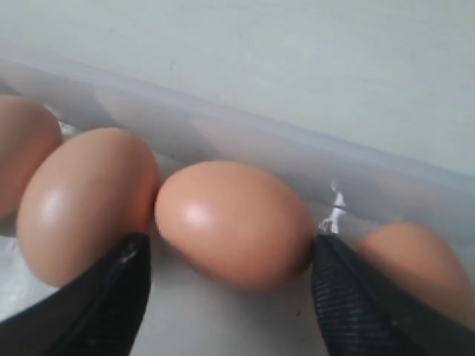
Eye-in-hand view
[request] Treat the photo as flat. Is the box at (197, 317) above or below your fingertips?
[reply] Below
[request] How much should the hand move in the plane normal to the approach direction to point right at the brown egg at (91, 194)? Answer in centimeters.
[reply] Left 4.6 centimeters, up 2.1 centimeters
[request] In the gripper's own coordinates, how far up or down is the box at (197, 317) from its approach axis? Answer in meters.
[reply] Down 0.039 meters
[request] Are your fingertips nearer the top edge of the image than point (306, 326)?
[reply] Yes
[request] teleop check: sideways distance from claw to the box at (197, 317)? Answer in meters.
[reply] Left 0.015 meters
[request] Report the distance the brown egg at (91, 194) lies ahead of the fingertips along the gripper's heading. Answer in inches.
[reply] 0.3 inches
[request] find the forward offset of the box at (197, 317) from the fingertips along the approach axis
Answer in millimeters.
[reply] 17 millimeters
